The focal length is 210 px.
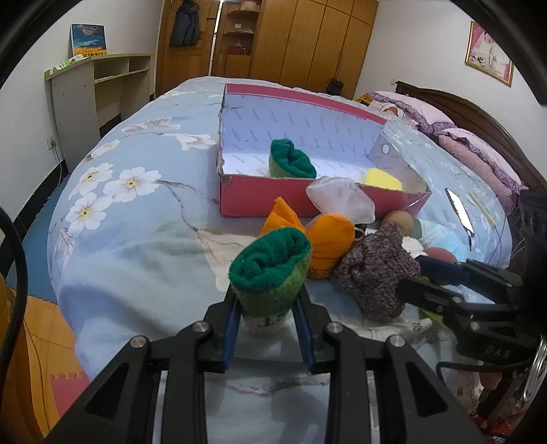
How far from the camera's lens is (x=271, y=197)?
0.182 meters

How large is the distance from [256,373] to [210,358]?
0.060 m

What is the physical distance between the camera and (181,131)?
0.288 m

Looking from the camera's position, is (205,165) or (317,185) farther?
(205,165)

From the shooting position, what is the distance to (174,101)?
17.47 inches

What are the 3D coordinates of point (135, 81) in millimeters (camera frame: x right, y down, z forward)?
(-1263, -1494, 1349)

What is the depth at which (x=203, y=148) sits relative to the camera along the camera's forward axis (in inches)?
10.44

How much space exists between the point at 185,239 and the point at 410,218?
0.245 metres

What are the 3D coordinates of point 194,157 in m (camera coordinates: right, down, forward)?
(-0.091, -0.097, 0.246)

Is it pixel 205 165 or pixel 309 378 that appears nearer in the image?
pixel 309 378

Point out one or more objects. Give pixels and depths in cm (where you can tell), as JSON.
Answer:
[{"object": "clear mesh pouch", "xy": [342, 200]}, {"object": "rolled green sock", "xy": [270, 270], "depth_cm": 9.4}, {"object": "phone", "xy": [460, 208]}, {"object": "pink box", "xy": [308, 202]}, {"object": "yellow sponge", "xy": [383, 179], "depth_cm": 26.0}, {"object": "shelf", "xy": [96, 92]}]

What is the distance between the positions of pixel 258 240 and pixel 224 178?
0.076 metres

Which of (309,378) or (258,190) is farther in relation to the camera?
(258,190)

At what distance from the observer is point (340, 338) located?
0.231 ft

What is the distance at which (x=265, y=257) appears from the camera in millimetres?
99

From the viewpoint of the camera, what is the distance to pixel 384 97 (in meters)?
1.252

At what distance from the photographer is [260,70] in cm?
218.8

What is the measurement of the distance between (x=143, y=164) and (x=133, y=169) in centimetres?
1.4
